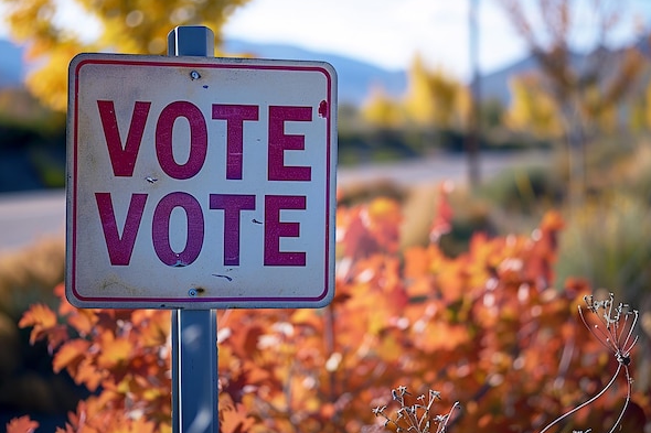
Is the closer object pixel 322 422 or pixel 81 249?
pixel 81 249

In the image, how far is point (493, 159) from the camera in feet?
129

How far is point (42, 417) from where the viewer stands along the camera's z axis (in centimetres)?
396

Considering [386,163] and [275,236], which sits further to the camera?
[386,163]

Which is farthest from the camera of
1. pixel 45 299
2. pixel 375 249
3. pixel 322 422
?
pixel 45 299

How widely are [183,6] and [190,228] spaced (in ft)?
16.7

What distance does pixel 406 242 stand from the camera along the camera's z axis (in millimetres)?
7358

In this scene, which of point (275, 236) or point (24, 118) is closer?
point (275, 236)

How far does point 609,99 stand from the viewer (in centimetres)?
1284

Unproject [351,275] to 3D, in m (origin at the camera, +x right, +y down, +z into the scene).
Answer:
(0.08, 0.19, 2.87)

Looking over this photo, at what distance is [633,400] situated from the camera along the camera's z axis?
2.50 metres

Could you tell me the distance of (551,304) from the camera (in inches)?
113

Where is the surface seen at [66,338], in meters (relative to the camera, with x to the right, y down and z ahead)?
(-0.63, 0.30, 2.21)

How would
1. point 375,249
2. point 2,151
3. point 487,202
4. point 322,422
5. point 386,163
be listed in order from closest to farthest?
point 322,422
point 375,249
point 487,202
point 2,151
point 386,163

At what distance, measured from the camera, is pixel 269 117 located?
5.17 feet

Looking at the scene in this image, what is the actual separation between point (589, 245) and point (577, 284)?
2.71 meters

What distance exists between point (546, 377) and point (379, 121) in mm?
48044

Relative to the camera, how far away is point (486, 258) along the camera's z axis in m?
2.94

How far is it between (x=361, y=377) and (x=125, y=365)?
2.64 ft

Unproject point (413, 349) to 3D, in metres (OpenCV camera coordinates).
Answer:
(0.26, 0.40, 2.70)

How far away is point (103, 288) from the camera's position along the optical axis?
1.54 meters

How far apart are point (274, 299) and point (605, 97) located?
12165mm

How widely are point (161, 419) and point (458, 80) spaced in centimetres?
4524
